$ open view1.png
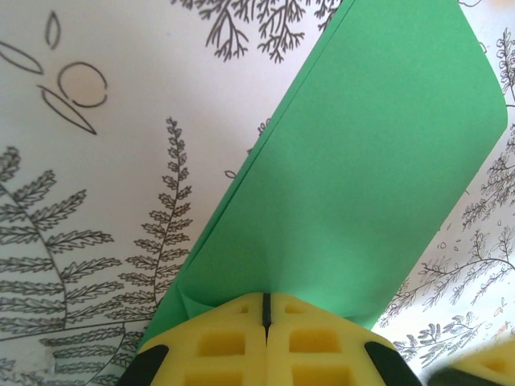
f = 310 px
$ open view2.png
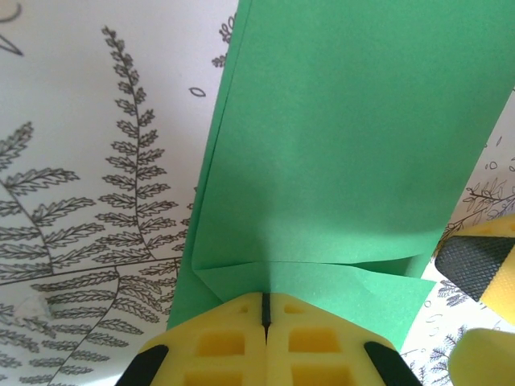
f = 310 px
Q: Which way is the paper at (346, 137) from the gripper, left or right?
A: right
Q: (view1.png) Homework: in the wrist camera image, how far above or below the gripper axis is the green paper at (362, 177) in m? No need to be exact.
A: 0.03 m up
